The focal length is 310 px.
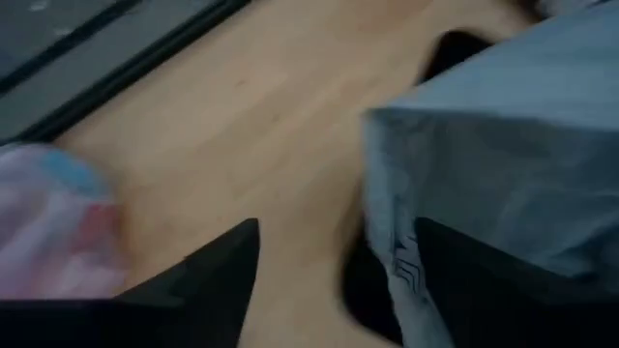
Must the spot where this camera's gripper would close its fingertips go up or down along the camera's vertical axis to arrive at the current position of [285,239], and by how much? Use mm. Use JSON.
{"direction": "down", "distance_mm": 59}

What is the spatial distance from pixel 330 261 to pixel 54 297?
28.5 centimetres

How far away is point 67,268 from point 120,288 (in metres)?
0.076

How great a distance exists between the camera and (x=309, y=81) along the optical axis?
0.438 metres

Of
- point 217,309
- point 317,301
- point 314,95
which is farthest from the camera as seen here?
point 314,95

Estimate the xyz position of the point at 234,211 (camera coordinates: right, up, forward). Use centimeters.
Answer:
(-9.7, -4.4, 39.6)

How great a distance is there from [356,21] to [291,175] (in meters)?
0.252

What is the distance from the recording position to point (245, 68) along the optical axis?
0.436 metres

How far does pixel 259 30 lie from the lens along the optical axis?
45.0 cm

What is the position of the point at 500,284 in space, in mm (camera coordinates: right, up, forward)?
(40, -23, 65)

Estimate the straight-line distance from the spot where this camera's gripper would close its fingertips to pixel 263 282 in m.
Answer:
0.300

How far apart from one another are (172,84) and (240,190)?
0.176 metres

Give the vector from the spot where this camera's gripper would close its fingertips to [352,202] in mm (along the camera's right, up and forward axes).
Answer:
(43, -15, 298)

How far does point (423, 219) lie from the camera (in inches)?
4.06

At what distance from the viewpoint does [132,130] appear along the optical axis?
1.340ft

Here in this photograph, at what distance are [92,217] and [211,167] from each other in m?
0.140

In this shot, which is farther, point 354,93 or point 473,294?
point 354,93

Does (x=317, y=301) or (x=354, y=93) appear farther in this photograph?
(x=354, y=93)

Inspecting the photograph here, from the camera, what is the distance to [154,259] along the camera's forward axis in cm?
37.7

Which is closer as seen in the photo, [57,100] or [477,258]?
[477,258]

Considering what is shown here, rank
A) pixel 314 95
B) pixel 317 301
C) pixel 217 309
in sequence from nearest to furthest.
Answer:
pixel 217 309 → pixel 317 301 → pixel 314 95

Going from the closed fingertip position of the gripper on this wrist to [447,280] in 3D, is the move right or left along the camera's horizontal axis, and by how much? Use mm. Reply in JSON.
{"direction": "right", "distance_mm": 27}

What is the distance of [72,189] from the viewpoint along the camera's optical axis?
32.7cm

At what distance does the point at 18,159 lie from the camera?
12.86 inches

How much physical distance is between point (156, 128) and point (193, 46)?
0.421 feet

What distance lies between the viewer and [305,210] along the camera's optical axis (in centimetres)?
40.2

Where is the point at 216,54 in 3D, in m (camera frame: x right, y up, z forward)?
(-0.134, 0.172, 0.438)
